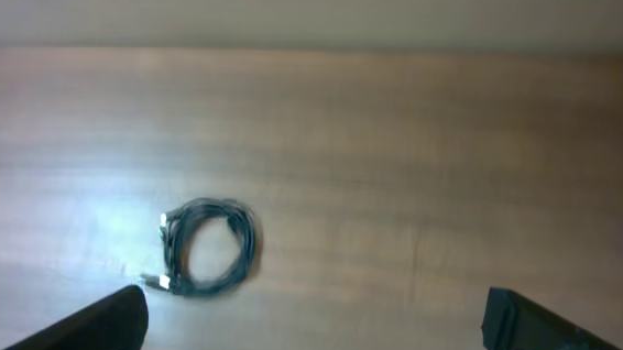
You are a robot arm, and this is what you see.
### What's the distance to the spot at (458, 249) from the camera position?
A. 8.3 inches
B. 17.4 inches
B.

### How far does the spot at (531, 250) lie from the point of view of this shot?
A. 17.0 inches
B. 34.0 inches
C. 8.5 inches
A.

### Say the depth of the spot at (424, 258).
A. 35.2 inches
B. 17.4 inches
B.

